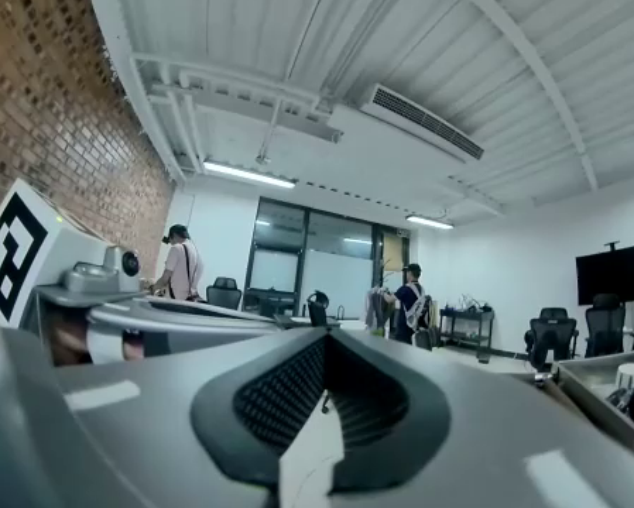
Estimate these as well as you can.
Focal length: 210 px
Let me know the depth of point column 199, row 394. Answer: 2.2 in
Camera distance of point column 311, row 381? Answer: 4.2 in
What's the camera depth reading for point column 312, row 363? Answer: 4.2 in
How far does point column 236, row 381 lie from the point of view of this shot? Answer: 2.6 in
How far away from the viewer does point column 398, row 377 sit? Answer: 2.8 in
